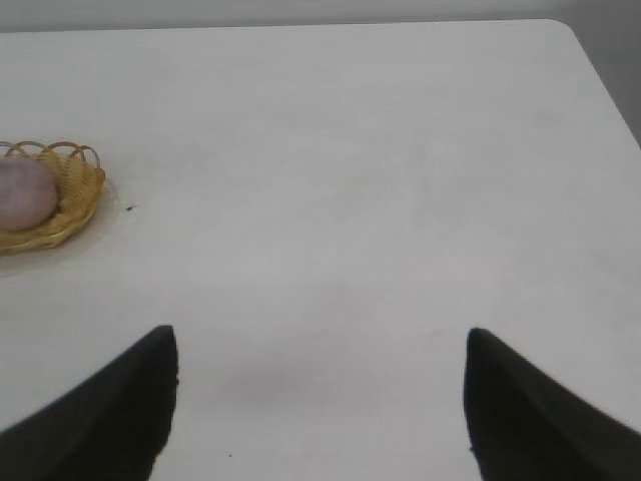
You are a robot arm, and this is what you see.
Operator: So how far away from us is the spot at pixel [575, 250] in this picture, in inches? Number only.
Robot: 15.5
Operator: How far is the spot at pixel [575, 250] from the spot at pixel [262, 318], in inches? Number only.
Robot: 9.5
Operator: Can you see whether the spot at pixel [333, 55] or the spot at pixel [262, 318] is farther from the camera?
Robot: spot at pixel [333, 55]
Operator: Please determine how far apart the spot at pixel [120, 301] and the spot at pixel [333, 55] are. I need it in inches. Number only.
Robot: 14.0
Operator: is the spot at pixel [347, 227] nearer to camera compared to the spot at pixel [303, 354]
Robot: No
